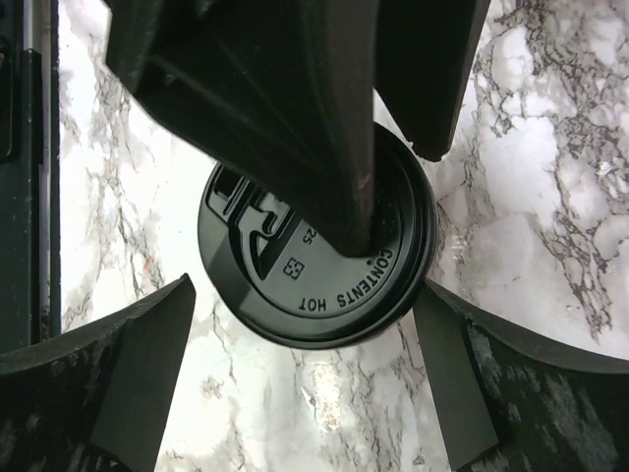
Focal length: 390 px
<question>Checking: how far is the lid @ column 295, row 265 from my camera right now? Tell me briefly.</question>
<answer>Looks like 0.134 m.</answer>
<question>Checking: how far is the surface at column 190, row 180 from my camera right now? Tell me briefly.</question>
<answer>Looks like 0.295 m.</answer>
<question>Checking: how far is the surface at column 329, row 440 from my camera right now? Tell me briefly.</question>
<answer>Looks like 0.238 m.</answer>
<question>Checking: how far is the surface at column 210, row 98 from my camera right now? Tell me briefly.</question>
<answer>Looks like 0.086 m.</answer>
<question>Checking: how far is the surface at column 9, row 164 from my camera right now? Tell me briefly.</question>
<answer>Looks like 0.362 m.</answer>
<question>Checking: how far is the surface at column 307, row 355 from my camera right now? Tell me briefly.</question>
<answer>Looks like 0.250 m.</answer>
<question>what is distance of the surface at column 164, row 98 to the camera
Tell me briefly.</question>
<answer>Approximately 0.098 m.</answer>
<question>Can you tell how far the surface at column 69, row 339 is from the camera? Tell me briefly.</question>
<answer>Depth: 0.090 m.</answer>
